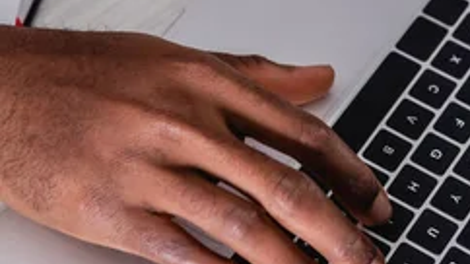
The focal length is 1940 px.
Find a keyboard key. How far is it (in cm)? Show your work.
Location: (375, 99)
Edges: (344, 140), (408, 59)
Size in pixels = sqrt((408 - 344)**2 + (140 - 59)**2) = 103 px
Actual size ~ 5.2 cm
Distance = focal length * actual size / size in pixels = 1940 * 5.2 / 103 = 97.9 cm
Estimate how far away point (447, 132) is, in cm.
96.2
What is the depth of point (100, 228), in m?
0.915
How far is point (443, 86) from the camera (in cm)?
97.8
